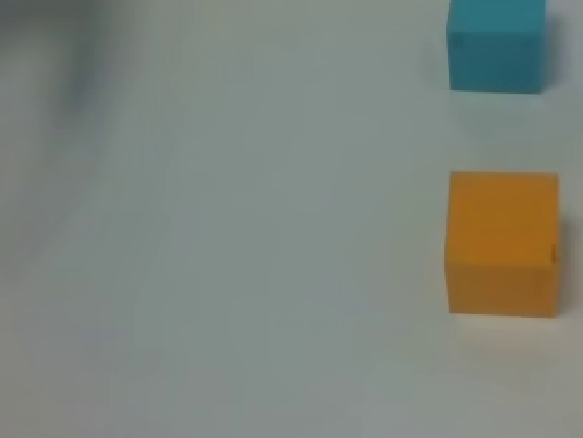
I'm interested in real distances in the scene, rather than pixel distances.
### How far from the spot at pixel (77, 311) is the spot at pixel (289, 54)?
15.2 cm

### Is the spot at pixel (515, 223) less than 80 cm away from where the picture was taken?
yes

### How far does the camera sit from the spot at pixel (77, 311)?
40.3 cm

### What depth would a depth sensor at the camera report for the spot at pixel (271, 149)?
43.2 cm

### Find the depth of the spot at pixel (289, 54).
46.1 cm

